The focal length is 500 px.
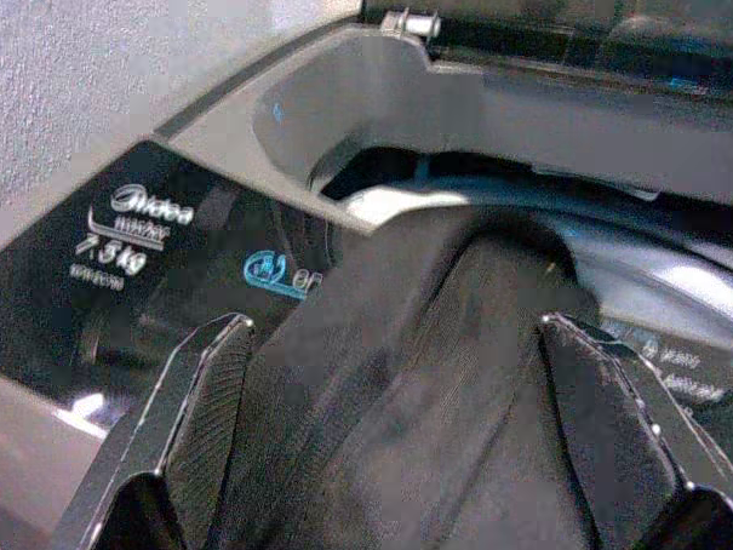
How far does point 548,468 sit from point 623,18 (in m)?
0.40

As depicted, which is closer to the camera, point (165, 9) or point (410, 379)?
point (410, 379)

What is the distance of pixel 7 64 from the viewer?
0.26m

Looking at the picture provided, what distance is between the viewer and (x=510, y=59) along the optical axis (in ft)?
1.31

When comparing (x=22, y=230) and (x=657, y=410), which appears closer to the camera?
(x=657, y=410)

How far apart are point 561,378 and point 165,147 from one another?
154 mm

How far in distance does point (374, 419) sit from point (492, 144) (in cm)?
35.5

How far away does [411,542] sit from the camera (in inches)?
3.50

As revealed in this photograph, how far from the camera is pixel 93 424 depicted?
114mm

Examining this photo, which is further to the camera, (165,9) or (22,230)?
(165,9)

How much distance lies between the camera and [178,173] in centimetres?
17.0

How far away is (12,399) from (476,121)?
368 mm

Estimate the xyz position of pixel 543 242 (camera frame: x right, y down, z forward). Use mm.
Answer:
(50, -9, 140)

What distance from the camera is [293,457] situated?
0.307 feet

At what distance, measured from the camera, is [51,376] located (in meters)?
0.12

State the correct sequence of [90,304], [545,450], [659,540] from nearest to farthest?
[659,540] < [545,450] < [90,304]

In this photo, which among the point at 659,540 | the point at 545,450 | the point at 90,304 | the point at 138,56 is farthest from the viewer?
the point at 138,56

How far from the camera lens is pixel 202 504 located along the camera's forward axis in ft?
0.26

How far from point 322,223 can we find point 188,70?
0.30m

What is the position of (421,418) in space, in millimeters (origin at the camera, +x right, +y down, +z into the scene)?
(11, 29, 102)

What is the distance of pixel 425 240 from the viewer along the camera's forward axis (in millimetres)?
134

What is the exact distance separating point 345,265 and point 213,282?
0.132 feet

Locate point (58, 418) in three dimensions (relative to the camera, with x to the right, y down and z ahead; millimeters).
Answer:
(-72, 34, 115)
